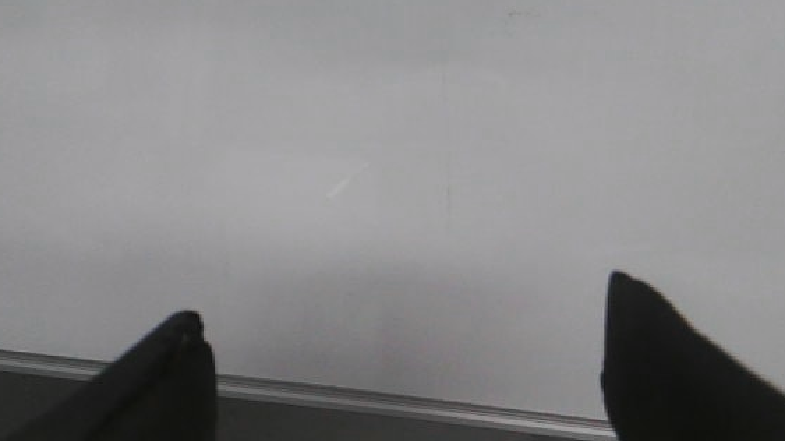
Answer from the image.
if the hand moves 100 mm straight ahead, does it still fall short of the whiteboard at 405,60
yes
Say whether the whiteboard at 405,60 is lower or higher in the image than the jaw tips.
higher
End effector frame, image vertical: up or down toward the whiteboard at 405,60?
up
